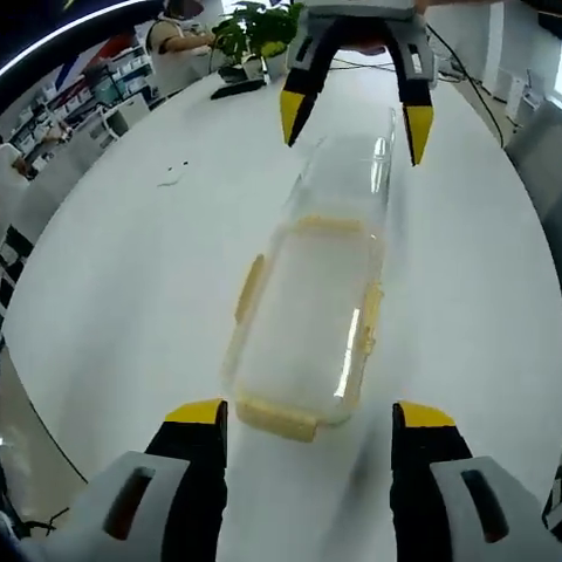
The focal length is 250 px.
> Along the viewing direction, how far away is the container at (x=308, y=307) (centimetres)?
about 21.0 centimeters
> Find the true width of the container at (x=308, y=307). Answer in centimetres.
about 11.9 centimeters
